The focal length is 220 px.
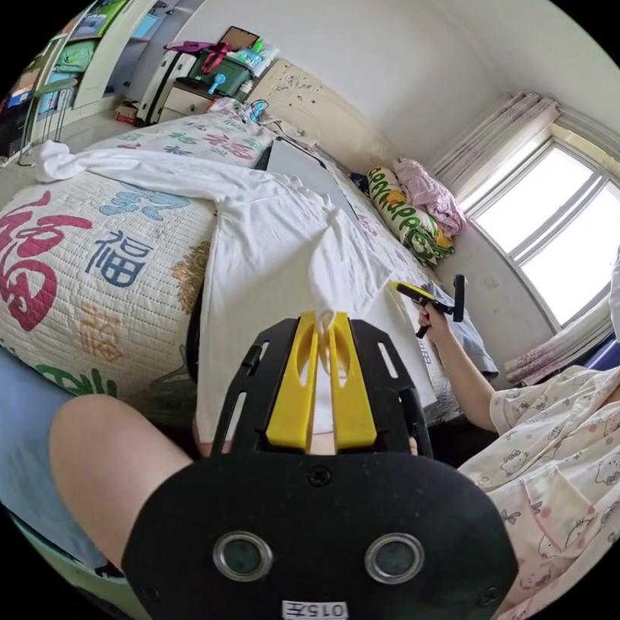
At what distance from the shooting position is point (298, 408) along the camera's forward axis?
0.070 meters

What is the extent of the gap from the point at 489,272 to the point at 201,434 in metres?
2.064

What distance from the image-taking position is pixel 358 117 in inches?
68.86

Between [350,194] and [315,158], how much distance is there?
531mm

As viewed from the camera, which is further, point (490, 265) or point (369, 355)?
point (490, 265)

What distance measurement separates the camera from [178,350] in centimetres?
25.9

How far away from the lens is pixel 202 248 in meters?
0.355

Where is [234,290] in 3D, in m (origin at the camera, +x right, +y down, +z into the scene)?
(-0.116, -0.030, 0.320)

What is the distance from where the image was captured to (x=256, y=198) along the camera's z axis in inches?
20.70

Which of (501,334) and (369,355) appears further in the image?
(501,334)

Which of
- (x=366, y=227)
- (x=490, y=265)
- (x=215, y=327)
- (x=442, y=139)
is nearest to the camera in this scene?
(x=215, y=327)

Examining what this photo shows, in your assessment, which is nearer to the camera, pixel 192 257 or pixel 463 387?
pixel 192 257

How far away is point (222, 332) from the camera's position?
26.7cm

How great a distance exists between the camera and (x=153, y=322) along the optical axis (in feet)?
0.785

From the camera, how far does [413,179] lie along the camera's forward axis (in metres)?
1.561

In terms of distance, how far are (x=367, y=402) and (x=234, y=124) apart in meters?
1.608

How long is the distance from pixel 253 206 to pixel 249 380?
0.517 m

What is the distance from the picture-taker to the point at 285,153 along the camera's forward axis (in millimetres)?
1092

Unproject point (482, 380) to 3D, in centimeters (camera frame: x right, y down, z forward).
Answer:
(43.1, 18.0, 41.7)

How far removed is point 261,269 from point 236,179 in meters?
0.358

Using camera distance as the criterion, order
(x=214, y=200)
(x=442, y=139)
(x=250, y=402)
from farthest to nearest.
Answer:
(x=442, y=139) → (x=214, y=200) → (x=250, y=402)

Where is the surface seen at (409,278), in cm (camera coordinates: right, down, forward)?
(52.2, -16.7, 104.8)

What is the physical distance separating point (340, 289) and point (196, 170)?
49.7cm
